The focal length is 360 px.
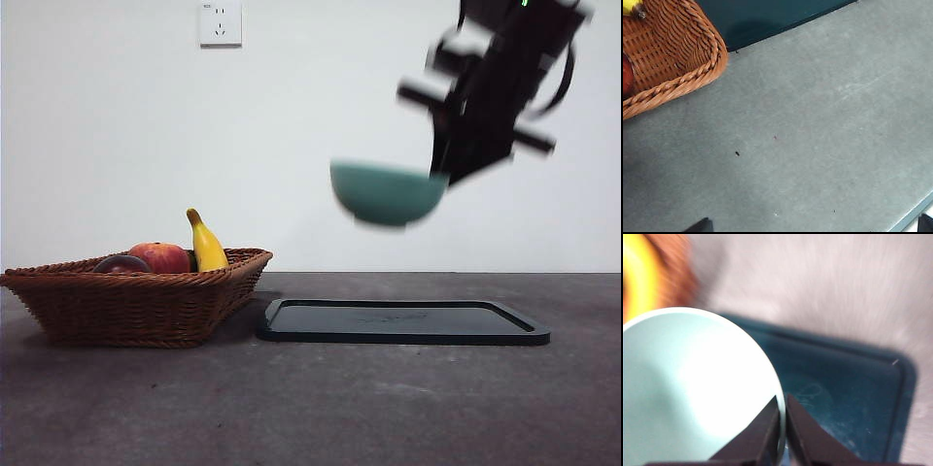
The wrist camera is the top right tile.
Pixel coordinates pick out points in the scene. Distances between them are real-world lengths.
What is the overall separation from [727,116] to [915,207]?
225 millimetres

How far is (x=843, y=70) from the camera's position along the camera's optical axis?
0.437 m

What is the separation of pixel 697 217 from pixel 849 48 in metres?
0.273

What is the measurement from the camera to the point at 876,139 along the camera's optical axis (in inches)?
15.84

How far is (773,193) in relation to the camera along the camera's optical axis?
349 mm

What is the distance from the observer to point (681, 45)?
36.6cm

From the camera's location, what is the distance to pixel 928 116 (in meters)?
0.433

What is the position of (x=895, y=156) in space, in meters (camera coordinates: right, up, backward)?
(0.133, -0.046, -0.396)

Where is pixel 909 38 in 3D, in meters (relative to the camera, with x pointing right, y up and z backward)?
(0.181, 0.106, -0.488)

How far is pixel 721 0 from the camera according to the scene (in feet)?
1.445

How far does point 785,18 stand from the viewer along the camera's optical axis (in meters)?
0.450

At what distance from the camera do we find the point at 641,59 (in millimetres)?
378

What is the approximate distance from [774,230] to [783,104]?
5.37 inches

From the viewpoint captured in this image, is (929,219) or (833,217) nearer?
(929,219)

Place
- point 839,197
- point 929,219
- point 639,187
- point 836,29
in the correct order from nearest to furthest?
1. point 929,219
2. point 639,187
3. point 839,197
4. point 836,29

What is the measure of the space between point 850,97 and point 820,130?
2.47 inches

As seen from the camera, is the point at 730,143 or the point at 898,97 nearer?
the point at 730,143

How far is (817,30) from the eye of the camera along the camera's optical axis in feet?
1.498

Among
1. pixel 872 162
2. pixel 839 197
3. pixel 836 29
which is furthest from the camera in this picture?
pixel 836 29

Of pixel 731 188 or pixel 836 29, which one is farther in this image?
pixel 836 29

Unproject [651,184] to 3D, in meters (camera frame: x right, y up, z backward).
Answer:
(-0.112, -0.061, -0.331)

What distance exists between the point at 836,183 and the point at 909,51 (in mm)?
225

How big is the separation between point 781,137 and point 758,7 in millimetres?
170
